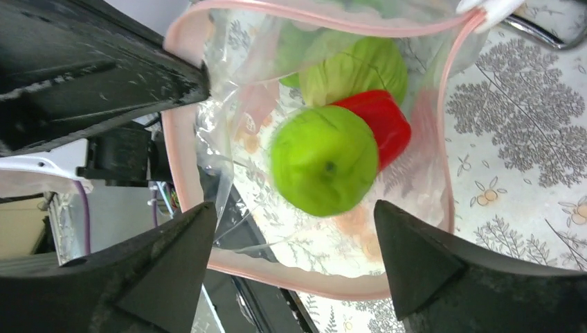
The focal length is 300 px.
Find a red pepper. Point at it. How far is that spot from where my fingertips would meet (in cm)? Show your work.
Where the fingertips would meet: at (294, 206), depth ~ 14.9 cm
Red pepper: at (372, 104), depth ~ 23.0 cm
Forward = object depth - fingertip depth = 23.0 - 14.9 = 8.1 cm
Right of the fingertips ~ 5.9 cm
Down from the fingertips ~ -6.9 cm
Distance = sqrt(forward**2 + right**2 + down**2) = sqrt(8.1**2 + 5.9**2 + (-6.9)**2) = 12.2 cm
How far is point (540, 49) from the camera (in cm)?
24.7
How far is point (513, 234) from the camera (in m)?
0.247
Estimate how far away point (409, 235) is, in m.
0.104
